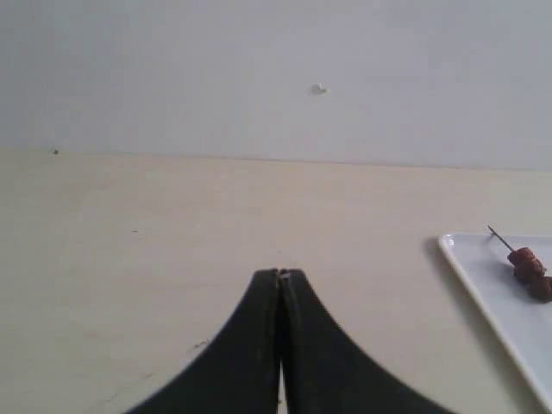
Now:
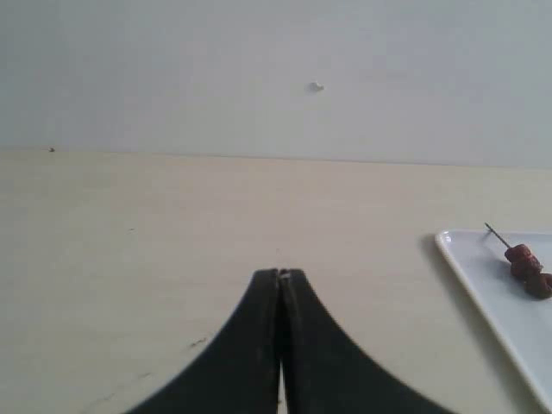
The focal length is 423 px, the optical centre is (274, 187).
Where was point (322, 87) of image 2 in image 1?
[324, 90]
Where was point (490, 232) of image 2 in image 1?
[493, 235]
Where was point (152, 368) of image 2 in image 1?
[154, 370]
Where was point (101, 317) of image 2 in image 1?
[103, 319]
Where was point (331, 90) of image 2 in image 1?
[334, 93]
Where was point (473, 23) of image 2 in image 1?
[476, 27]
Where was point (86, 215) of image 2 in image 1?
[89, 216]
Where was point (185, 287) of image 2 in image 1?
[187, 289]
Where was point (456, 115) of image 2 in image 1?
[459, 118]
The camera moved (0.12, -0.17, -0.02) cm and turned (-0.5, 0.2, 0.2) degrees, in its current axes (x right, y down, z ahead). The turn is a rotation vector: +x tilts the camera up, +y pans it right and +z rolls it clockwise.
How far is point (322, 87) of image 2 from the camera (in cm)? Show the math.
In image 1: (324, 90)
Lens distortion: small
Without the rotation = (324, 90) rotated by (0.5, -0.2, -0.2) degrees = (322, 86)
Shift in y = 86 - 87 = -1 px, too small to triangulate
Depth ~ 64.0 cm
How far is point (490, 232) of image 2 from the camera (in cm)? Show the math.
In image 1: (493, 235)
Lens distortion: small
Without the rotation = (493, 235) rotated by (0.5, -0.2, -0.2) degrees = (491, 230)
Shift in y = 230 - 232 = -2 px, too small to triangulate
Depth ~ 55.9 cm
